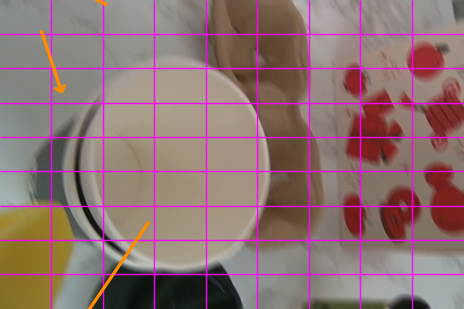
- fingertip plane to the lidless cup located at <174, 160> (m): 0.12
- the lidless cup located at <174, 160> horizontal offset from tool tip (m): left by 0.06
